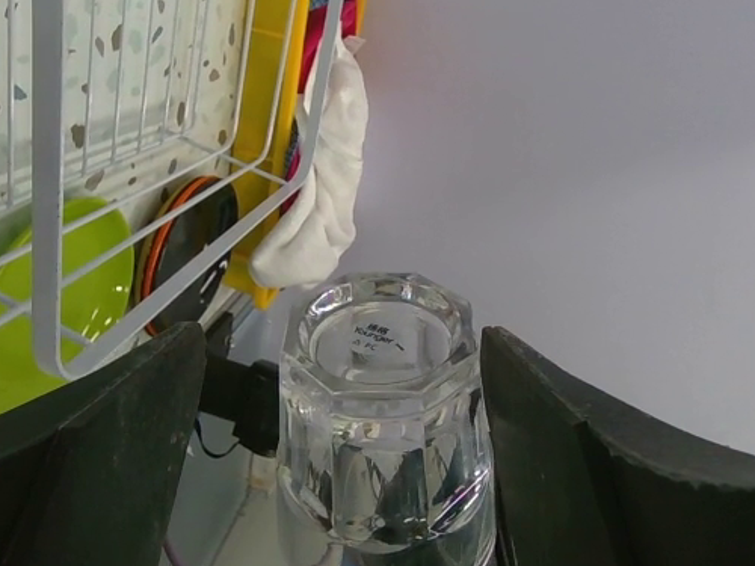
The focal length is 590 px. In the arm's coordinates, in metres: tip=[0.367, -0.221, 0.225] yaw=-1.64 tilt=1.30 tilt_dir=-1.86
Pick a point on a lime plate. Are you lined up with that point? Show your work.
Lime plate: pixel (3, 378)
Spot straight below the gripper: (341, 328)
Gap right in the image ≈ -0.013 m
Gap up in the image ≈ -0.207 m
Image right, in the arm's axes = (cos(yaw), sin(yaw)) = (cos(-1.64), sin(-1.64)) = (-0.069, -0.998)
Image up, in the arm's axes = (-sin(yaw), cos(yaw)) = (0.998, -0.069)
Move = gap right × image right + gap up × image up = -0.013 × (-0.069, -0.998) + (-0.207) × (0.998, -0.069) = (-0.206, 0.027) m
Target = tip + move = (0.367, -0.221) + (-0.206, 0.027) = (0.161, -0.194) m
Distance to move = √((-0.206)² + 0.027²) = 0.208 m
Lined up (within 0.02 m)? 0.208 ≥ 0.02, so no
